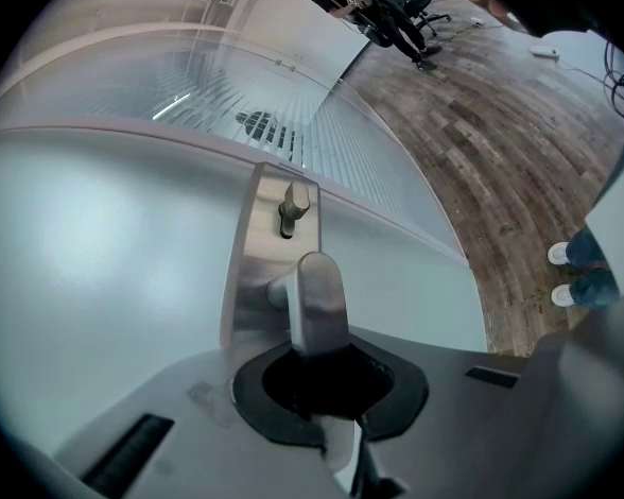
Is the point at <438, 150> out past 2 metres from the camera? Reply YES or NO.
NO
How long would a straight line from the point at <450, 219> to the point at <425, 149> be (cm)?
65.0
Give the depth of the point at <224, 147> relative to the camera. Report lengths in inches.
6.1
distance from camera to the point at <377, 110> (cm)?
153.9
